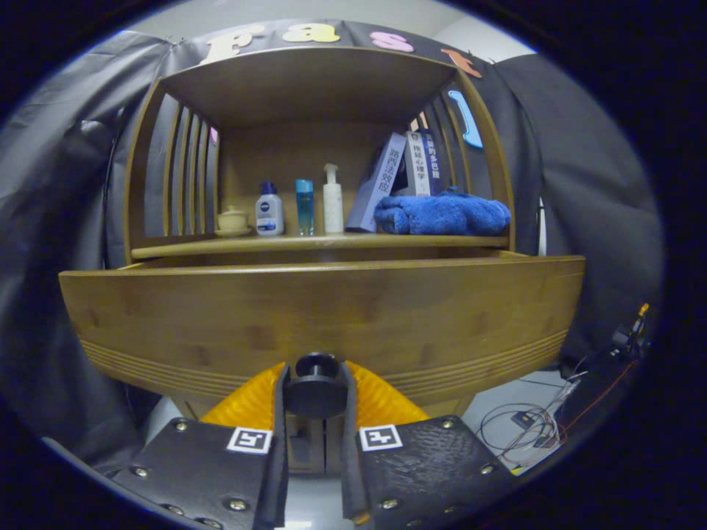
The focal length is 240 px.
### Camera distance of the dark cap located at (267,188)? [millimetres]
494 mm.

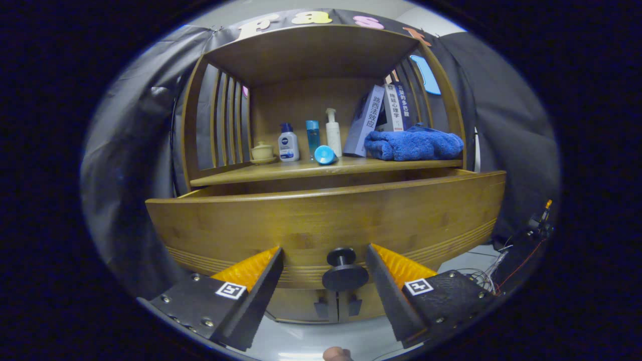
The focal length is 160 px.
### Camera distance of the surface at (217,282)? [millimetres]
63 mm.

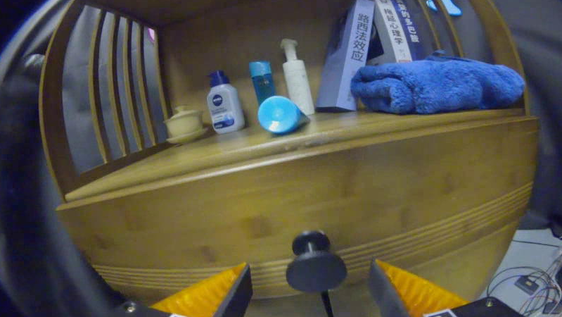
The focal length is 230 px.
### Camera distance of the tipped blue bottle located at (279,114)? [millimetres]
181 mm.

